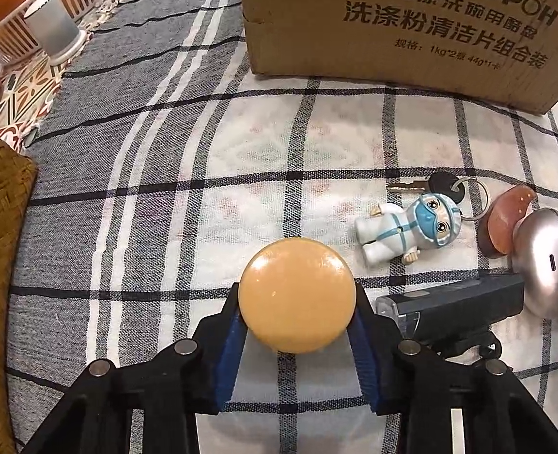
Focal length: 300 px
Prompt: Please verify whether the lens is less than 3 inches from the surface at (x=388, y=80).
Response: no

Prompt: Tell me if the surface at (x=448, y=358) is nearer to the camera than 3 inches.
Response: no

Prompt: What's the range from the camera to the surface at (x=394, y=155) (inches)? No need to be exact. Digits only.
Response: 6

